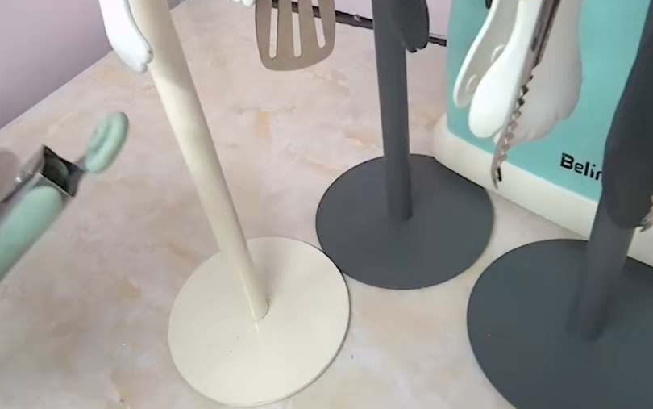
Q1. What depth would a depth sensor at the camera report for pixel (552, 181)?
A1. 15.9 inches.

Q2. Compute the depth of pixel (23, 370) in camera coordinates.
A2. 15.8 inches.

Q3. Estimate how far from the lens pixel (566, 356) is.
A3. 14.0 inches.

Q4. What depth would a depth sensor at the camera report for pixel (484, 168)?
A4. 17.3 inches.

